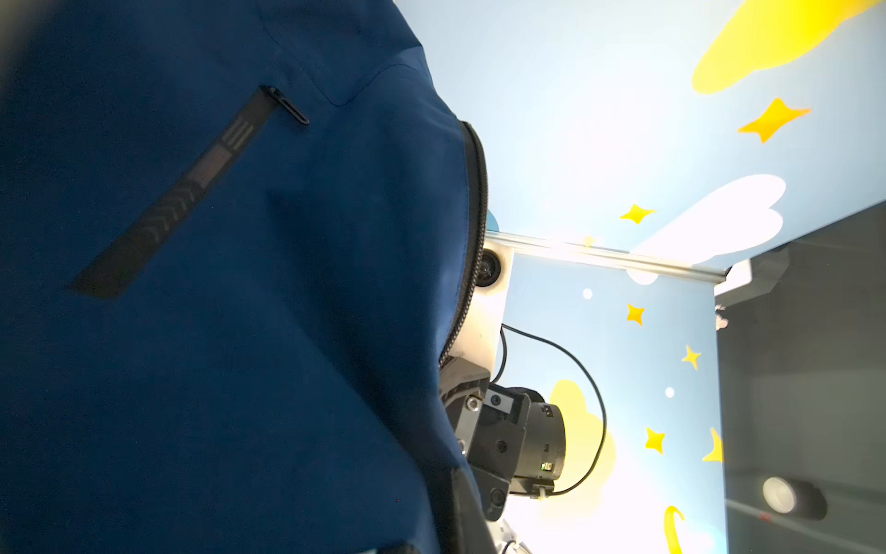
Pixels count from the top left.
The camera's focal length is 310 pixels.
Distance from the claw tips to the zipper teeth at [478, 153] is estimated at five inches.
